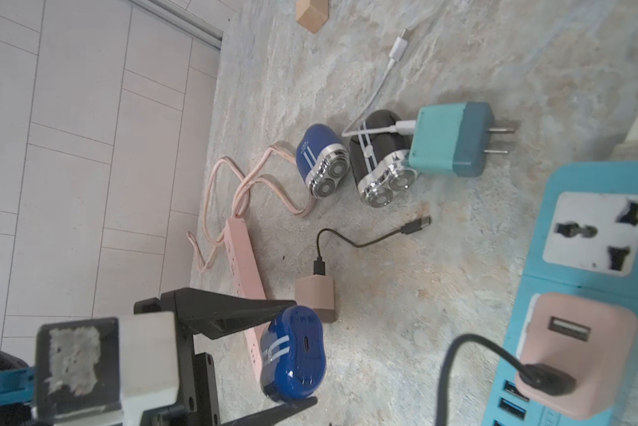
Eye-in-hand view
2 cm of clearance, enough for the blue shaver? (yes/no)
No
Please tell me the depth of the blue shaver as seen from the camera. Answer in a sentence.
The camera is 20.7 cm from the blue shaver.
